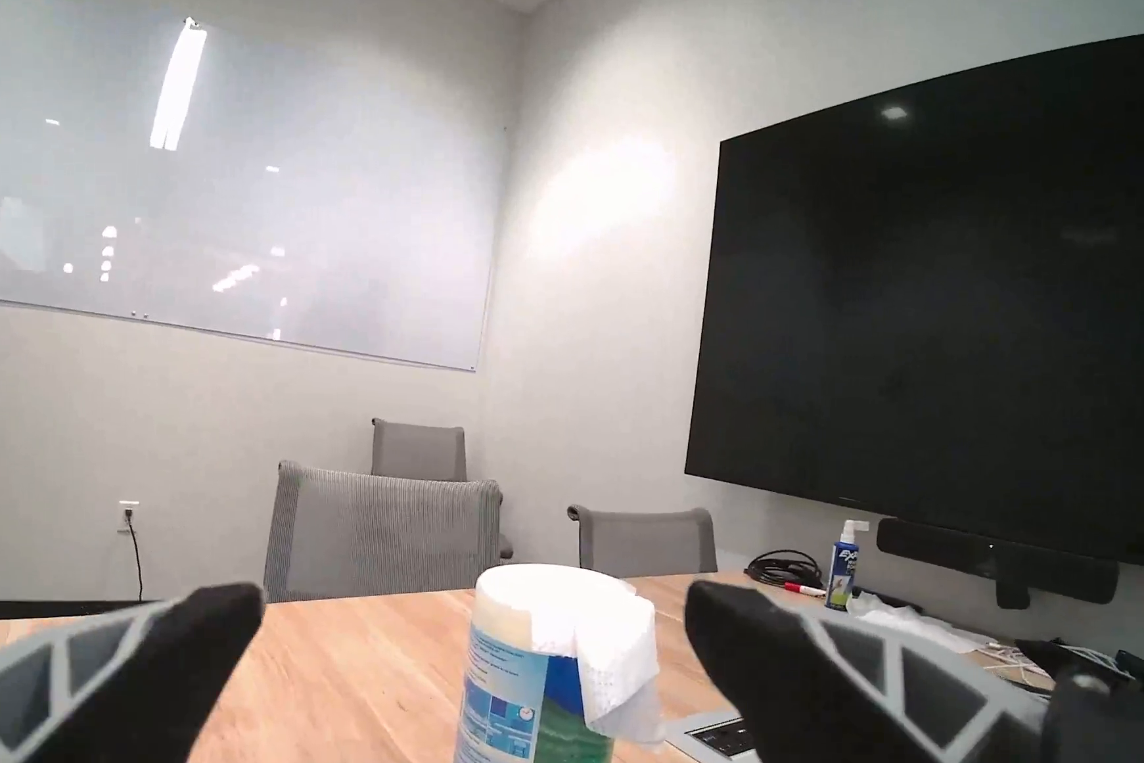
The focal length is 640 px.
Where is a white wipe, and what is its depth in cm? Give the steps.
Pixel: (592, 615)
Edge pixels: (513, 564), (658, 700)
Span in pixels = √((658 - 513)² + (700 - 564)²) = 199 px
Real span ≈ 12.9 cm
Depth = focal length × real span / span in pixels = 640 × 12.9 / 199 = 41.5 cm
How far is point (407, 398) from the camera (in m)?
2.900
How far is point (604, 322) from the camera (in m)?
2.305
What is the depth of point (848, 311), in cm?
138.7
